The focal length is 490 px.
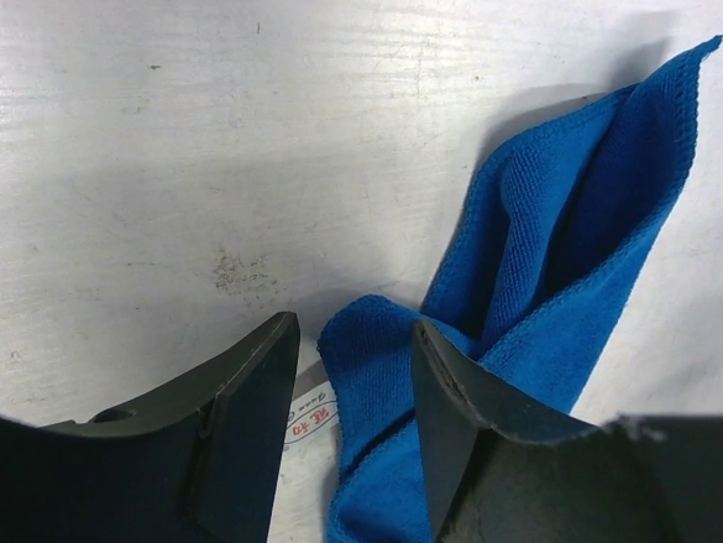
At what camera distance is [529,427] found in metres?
0.068

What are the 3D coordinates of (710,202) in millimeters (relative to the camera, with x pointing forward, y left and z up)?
(248, -182, 36)

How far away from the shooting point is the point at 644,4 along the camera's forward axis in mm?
176

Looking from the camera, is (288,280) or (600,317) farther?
(600,317)

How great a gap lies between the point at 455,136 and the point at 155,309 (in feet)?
0.345

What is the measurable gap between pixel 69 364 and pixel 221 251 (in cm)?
4.8

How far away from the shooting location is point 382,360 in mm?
164

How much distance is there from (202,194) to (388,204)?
0.058 metres

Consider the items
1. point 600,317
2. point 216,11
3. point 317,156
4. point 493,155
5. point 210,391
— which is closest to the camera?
point 210,391

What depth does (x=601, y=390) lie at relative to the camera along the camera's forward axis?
264 mm

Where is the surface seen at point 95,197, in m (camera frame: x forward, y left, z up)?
(0.115, 0.063, 0.018)

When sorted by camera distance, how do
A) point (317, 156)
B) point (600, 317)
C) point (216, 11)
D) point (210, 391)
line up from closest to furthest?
point (210, 391)
point (216, 11)
point (317, 156)
point (600, 317)

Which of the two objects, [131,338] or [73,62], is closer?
[73,62]

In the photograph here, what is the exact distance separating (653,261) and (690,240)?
3.1 cm

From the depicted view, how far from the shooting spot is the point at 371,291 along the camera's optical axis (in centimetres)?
16.4

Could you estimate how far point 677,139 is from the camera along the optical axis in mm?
156

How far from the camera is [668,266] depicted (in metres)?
0.251

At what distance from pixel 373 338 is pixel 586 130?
0.332 feet

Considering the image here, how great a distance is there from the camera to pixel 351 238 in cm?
15.3

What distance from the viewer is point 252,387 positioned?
0.100m

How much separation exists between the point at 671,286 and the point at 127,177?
26.9 cm

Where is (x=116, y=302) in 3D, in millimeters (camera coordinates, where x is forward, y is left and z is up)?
(126, 63, -8)
